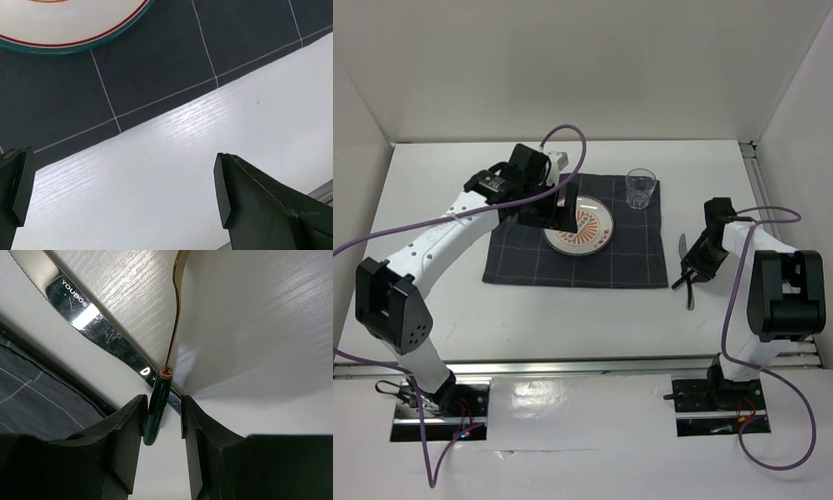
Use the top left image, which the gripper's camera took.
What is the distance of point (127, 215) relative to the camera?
1.196 feet

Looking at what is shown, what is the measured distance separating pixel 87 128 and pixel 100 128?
1.1 centimetres

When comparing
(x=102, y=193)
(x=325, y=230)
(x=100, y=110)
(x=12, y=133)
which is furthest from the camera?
(x=102, y=193)

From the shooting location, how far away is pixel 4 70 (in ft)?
0.925

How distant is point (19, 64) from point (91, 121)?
74mm

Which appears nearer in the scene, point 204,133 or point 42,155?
point 42,155

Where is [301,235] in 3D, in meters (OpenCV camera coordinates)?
(0.028, 0.023, 0.080)

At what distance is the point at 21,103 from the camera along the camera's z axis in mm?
292

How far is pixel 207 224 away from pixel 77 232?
137 millimetres

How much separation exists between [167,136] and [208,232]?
12.4 centimetres

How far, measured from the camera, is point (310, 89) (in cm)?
40.5

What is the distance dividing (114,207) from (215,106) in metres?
0.136

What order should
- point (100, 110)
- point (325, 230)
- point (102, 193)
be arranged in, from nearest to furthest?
point (325, 230) → point (100, 110) → point (102, 193)

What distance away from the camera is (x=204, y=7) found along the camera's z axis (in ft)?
1.080

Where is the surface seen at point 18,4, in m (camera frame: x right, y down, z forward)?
(-0.110, -0.089, 0.270)

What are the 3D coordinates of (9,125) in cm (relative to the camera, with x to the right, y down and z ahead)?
(-12.5, 0.0, 29.3)

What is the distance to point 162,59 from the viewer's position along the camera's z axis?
327 mm

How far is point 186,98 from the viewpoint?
34.6cm

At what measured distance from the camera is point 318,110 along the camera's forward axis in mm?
417

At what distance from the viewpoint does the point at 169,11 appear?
0.318 meters

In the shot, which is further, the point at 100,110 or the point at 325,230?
the point at 100,110

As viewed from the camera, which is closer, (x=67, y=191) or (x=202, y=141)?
(x=67, y=191)

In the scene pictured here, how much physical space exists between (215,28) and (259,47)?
0.165 ft
